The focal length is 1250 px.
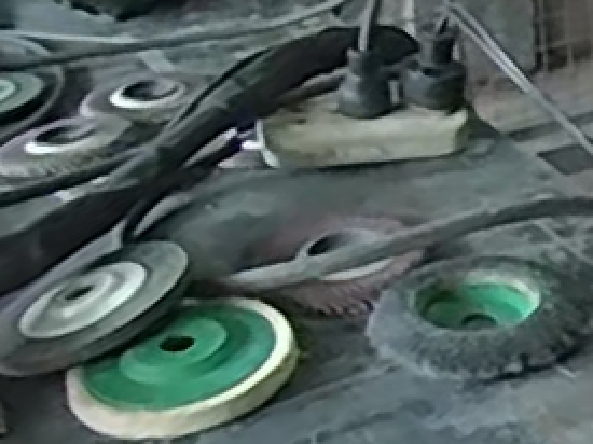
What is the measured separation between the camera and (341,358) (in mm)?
543

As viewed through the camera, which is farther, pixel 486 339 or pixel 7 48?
pixel 7 48

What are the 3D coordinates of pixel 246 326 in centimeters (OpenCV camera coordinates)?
(-2.1, 4.6, 54.9)

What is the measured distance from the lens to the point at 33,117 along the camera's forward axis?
83.8cm

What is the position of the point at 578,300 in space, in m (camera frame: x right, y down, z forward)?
(0.123, 0.034, 0.536)

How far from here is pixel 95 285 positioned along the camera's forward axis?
579 mm

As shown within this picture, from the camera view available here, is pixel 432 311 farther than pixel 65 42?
No

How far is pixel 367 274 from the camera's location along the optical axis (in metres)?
0.585

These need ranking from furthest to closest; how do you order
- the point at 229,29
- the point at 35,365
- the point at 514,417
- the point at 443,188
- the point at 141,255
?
the point at 229,29 → the point at 443,188 → the point at 141,255 → the point at 35,365 → the point at 514,417

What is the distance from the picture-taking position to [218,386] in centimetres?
51.4

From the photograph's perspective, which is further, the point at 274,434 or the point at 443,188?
the point at 443,188

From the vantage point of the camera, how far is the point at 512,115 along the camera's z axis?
7.588 feet

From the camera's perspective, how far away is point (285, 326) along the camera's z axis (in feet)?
1.776

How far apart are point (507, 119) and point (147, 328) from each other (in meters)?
1.838

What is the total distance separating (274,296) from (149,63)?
0.395 m

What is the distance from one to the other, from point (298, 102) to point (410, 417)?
0.286m

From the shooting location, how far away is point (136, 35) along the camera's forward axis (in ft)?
3.338

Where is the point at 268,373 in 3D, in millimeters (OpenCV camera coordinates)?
(-11, 63, 518)

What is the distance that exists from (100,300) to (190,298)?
0.041 metres

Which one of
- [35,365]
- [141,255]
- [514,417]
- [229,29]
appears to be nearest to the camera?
[514,417]

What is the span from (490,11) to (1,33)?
201.5cm

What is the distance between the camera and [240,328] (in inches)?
21.53

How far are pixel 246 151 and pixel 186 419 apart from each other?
26.4cm
